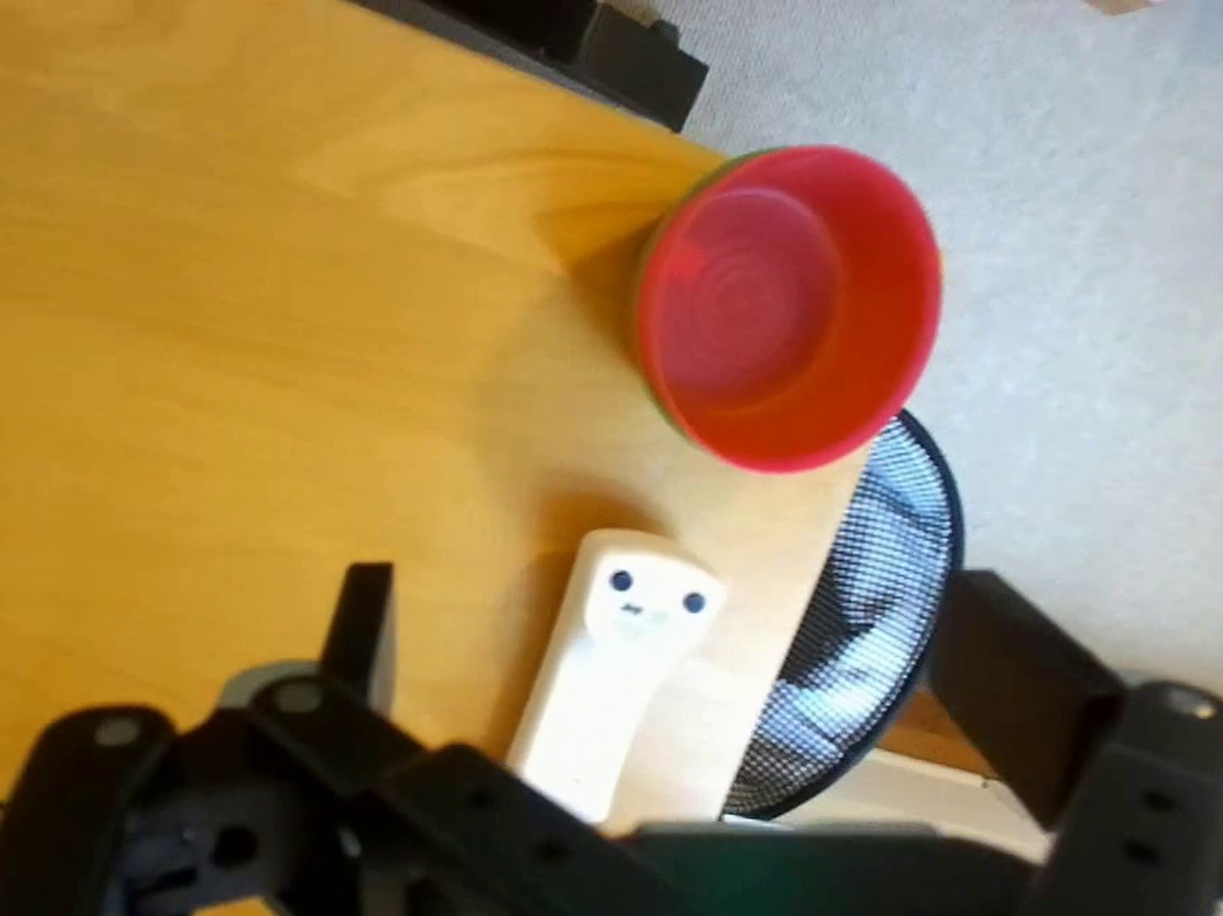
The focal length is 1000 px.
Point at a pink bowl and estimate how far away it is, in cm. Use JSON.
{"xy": [786, 310], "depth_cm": 41.3}
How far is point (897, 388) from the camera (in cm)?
39.0
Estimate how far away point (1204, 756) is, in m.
0.103
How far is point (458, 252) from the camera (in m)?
0.397
